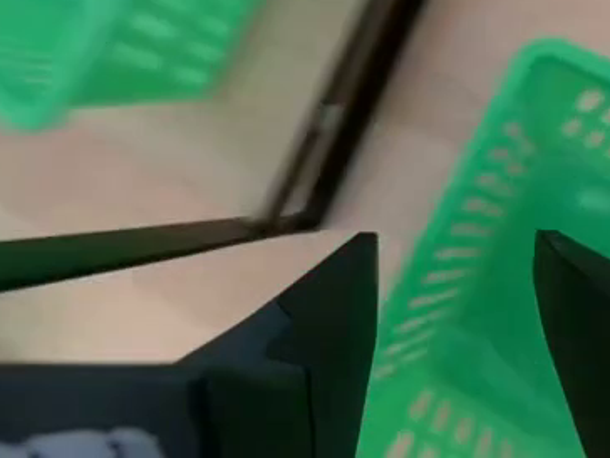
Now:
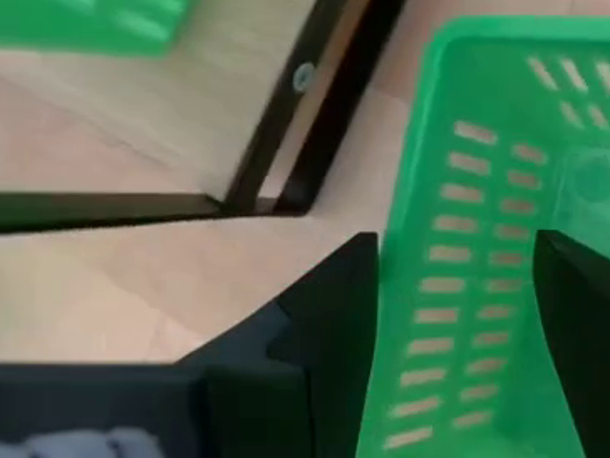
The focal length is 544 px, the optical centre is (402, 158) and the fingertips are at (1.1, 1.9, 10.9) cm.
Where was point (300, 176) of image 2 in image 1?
[317, 196]
